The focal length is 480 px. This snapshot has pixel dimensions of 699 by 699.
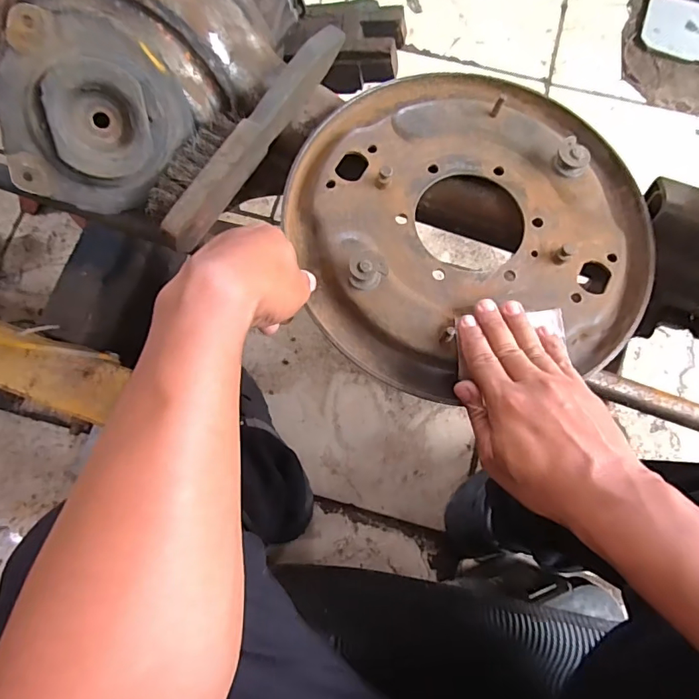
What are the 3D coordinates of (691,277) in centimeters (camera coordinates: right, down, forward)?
(30.7, -6.5, 42.9)

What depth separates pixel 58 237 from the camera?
781 mm

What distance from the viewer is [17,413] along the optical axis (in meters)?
0.708

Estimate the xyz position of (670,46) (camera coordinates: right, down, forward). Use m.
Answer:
(0.585, -0.553, 0.872)

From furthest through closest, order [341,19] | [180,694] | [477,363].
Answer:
[341,19], [477,363], [180,694]

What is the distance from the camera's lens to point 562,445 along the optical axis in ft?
0.929

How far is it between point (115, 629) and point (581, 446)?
0.250m

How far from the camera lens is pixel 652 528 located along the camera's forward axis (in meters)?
0.248

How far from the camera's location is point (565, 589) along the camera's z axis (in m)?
0.460

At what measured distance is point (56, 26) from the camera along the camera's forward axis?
0.340 meters

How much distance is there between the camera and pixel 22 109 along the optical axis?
34.7 centimetres

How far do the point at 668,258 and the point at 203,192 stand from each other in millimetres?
397

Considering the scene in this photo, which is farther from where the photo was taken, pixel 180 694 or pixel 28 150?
pixel 28 150

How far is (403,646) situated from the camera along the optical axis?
44.9cm

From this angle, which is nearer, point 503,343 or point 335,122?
point 503,343

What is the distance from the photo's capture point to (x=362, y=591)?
46.6cm

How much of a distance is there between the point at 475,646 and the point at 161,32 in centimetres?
60.2

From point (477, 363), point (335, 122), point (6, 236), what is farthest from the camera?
point (6, 236)

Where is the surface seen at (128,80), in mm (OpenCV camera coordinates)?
(-162, -197, 351)

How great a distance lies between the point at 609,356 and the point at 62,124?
447 millimetres

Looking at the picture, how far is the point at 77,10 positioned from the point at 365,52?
1.144 feet

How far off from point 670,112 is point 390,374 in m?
0.834
